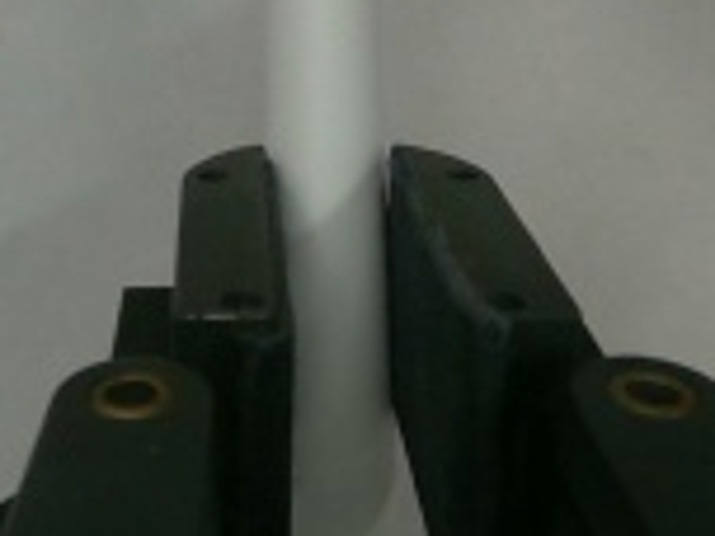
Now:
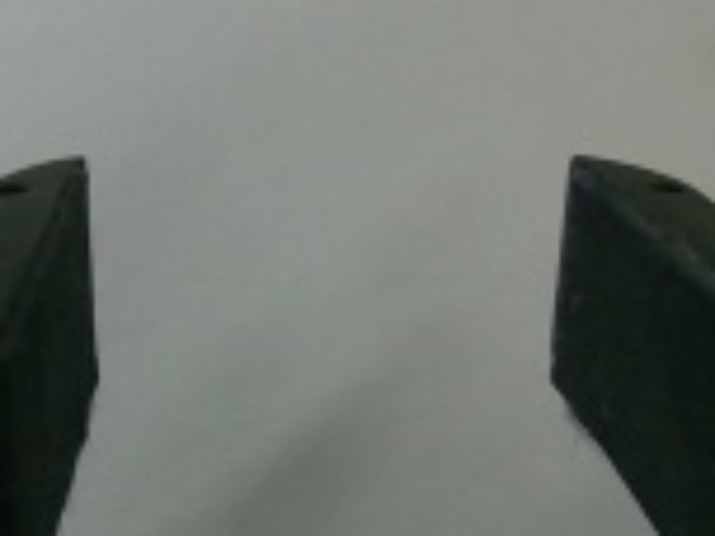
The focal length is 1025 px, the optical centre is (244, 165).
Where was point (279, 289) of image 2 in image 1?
out of view
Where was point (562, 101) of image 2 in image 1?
hidden
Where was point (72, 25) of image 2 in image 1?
out of view
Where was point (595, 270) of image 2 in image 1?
on the gripper
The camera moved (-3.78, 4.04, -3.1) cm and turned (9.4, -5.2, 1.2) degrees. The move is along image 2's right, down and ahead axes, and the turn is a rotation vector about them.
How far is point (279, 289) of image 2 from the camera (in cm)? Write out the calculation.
In image 1: out of view, so can't triangulate
Depth: about 15.6 cm
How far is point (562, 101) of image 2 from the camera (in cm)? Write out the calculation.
In image 1: hidden, so can't triangulate
Depth: about 17.1 cm
